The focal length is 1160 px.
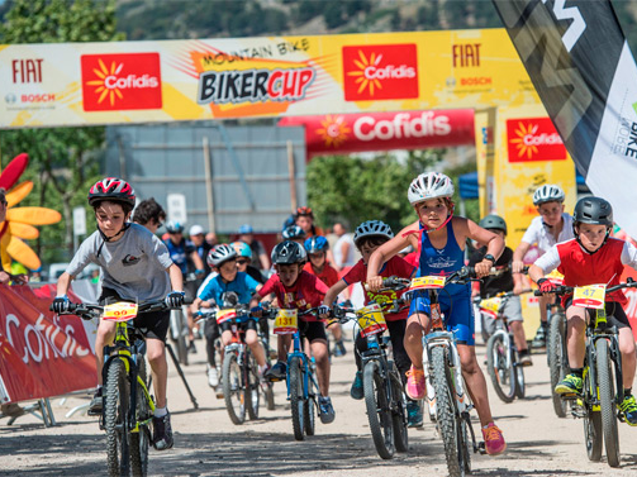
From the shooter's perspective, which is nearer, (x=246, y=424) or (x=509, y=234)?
(x=246, y=424)

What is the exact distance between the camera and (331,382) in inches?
592

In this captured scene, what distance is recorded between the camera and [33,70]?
18.1 metres

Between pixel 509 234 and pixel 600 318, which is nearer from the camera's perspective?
pixel 600 318

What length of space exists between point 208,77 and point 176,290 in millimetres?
10952

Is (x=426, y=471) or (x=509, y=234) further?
(x=509, y=234)

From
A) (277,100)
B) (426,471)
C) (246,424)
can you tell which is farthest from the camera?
(277,100)

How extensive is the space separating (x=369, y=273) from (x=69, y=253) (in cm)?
4034

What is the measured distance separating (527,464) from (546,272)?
1369 mm

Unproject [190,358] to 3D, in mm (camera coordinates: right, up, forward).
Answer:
(-2153, -2026, 19647)

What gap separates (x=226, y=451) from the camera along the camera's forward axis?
9.07 meters

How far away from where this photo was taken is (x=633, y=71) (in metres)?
8.90

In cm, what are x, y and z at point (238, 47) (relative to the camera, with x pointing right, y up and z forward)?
(-126, 302, 1842)

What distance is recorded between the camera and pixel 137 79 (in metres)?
18.2

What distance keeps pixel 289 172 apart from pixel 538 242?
1294 inches

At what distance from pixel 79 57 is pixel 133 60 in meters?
0.85

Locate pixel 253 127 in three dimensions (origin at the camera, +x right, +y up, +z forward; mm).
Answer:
(-2467, 4259, 44535)

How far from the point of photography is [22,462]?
868 cm

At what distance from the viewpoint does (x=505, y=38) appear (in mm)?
18547

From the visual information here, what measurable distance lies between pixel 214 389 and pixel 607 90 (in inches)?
252

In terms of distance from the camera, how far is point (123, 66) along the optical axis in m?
18.2

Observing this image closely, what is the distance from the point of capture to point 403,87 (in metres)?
18.4

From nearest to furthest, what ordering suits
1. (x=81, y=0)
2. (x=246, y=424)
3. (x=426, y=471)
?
(x=426, y=471) < (x=246, y=424) < (x=81, y=0)
